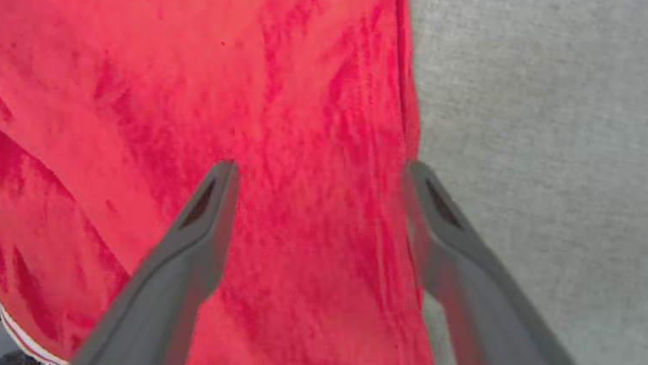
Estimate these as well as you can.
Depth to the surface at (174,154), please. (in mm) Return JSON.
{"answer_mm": 185}
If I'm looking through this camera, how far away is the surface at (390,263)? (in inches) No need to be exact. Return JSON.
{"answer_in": 7}
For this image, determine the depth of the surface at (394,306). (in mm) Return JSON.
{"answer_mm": 183}
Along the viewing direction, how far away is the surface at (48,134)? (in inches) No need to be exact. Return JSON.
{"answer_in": 7}
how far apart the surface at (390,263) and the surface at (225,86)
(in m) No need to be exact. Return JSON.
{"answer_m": 0.10}
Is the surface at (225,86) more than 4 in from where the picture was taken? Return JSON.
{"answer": true}
